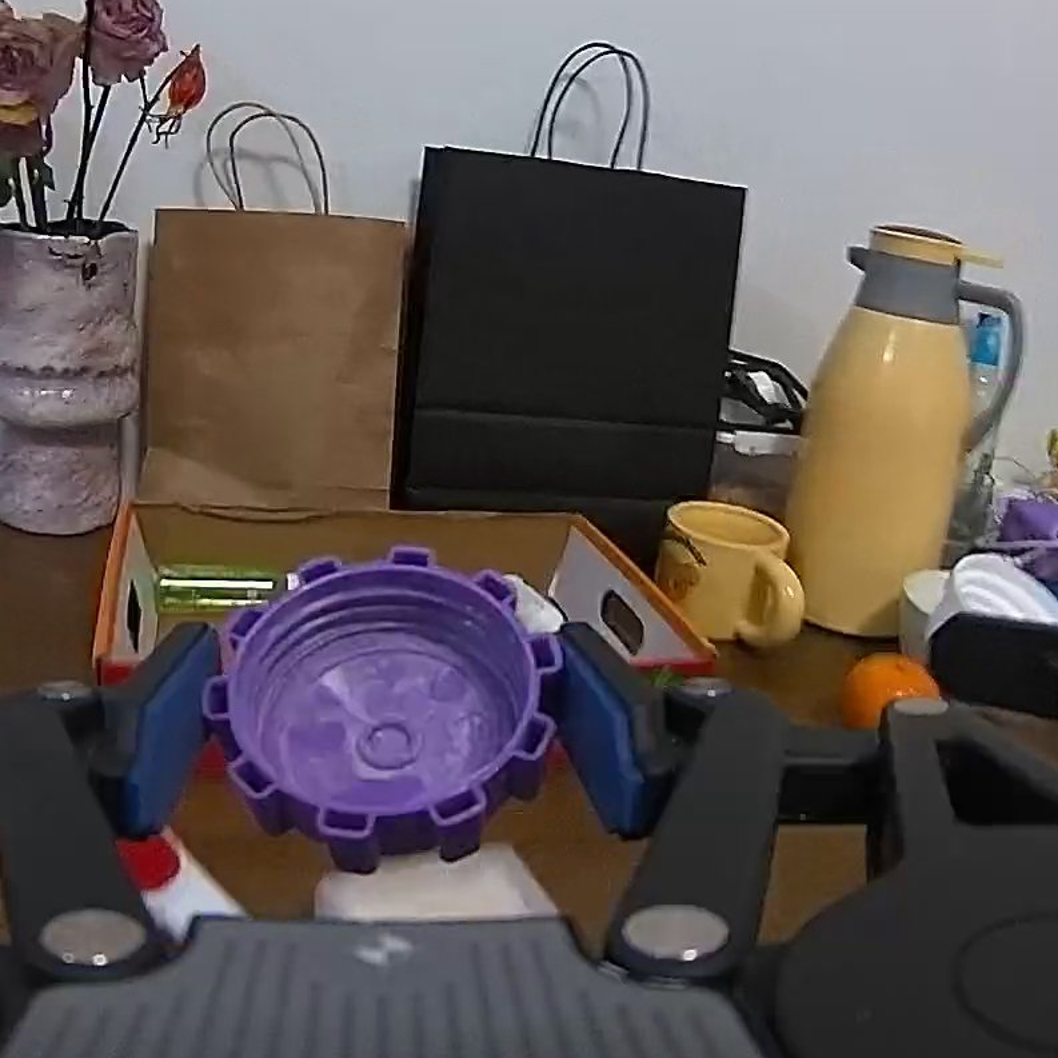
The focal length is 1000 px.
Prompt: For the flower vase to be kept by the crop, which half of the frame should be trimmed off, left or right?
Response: Right

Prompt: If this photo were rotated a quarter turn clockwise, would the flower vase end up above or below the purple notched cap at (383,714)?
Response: Above

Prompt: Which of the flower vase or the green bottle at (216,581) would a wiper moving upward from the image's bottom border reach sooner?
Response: The green bottle

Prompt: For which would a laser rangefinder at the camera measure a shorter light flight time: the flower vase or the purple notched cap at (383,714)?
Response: The purple notched cap

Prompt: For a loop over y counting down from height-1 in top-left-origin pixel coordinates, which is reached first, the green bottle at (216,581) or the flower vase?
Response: The green bottle

